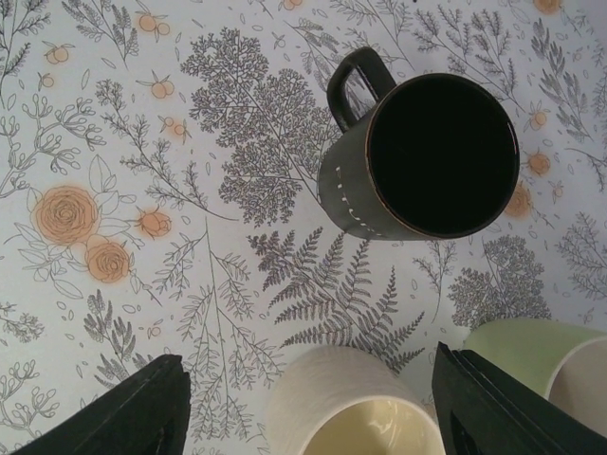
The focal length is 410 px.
quick check: point (117, 338) or point (541, 249) closer to cam? Answer: Point (117, 338).
Find the depth of point (471, 36). Report lengths in mm. Roughly is fine. Answer: 326 mm.
Say the depth of point (577, 128). Report lengths in mm. Roughly is fine. Answer: 340 mm.
Point (304, 21) from point (541, 249), distance in mm? Roughly is fine. Answer: 262 mm.
Let me know the depth of point (422, 256). Report lengths in mm. Roughly is fine. Answer: 313 mm.
Depth reading at point (314, 44) in mm? Roughly is fine. Answer: 303 mm.
How much distance separates the camera from point (304, 21) in mm? Roughly is fine. Answer: 303 mm.
